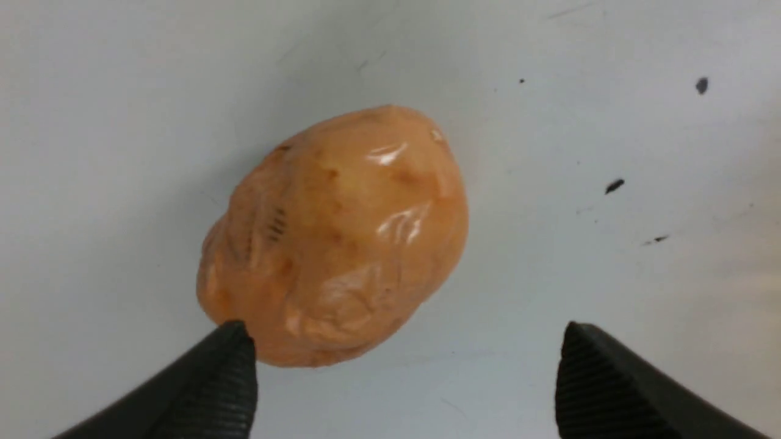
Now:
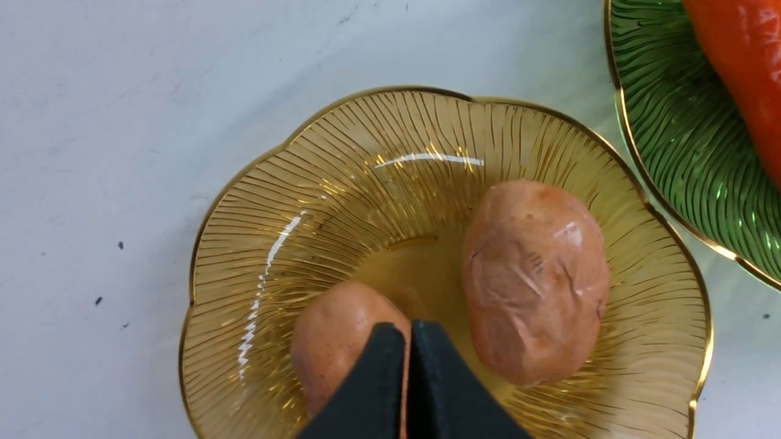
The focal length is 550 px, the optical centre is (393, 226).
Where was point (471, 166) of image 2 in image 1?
out of view
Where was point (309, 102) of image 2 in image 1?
out of view
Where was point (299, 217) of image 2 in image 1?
out of view
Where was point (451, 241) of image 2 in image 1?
out of view
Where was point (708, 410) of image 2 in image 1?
out of view
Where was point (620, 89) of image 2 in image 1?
out of view
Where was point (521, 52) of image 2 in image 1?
out of view
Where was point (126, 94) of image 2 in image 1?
out of view
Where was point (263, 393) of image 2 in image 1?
out of view
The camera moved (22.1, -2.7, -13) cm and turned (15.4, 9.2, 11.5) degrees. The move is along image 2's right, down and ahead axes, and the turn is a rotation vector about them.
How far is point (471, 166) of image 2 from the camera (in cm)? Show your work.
Same point in image 1: out of view, so can't triangulate
Depth: about 27.5 cm
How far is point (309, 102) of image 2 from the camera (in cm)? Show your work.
Same point in image 1: out of view, so can't triangulate
Depth: about 29.9 cm
